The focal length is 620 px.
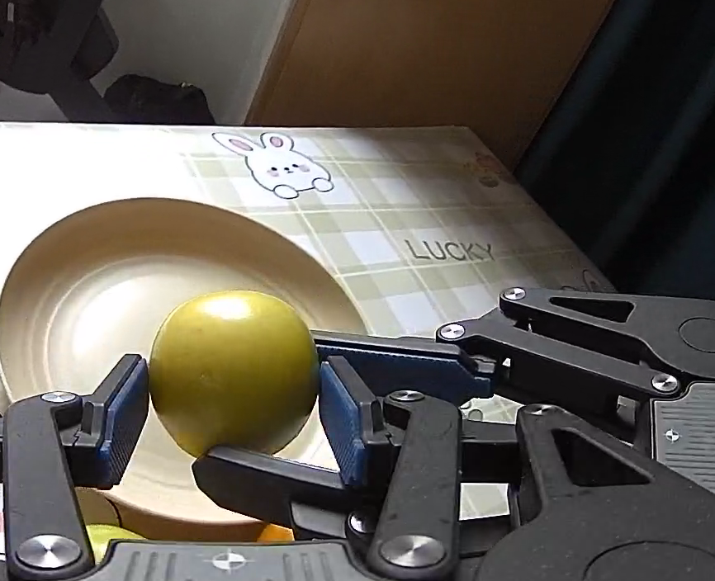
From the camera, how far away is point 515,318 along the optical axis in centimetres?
18.5

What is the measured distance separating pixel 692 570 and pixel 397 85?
64.1 centimetres

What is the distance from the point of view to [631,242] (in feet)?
2.052

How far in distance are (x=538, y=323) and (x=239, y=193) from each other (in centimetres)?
28.8

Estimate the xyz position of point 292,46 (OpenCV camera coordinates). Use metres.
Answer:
(-0.062, -0.253, 0.606)

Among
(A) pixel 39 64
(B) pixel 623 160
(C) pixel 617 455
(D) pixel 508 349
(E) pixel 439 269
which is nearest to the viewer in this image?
(C) pixel 617 455

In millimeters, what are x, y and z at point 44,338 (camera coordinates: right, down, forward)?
(-145, 25, 263)

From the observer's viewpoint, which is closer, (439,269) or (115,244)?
(115,244)

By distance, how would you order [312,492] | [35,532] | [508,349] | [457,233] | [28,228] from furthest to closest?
[457,233] > [28,228] > [508,349] > [312,492] > [35,532]

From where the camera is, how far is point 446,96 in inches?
26.02

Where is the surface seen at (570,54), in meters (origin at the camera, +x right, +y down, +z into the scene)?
(0.250, -0.253, 0.631)

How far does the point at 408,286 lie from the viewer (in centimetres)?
43.1

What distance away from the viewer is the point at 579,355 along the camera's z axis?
0.159 m

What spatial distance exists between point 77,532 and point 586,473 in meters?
0.073

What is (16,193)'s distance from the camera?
33.0 centimetres

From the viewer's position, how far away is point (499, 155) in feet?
2.370

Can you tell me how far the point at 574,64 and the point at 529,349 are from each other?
582mm

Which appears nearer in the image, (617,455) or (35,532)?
(35,532)

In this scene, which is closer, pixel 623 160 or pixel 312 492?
pixel 312 492

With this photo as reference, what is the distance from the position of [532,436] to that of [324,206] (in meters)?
0.371

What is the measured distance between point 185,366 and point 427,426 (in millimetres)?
64

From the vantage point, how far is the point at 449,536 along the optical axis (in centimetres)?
6.5

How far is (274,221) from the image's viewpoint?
0.418 m
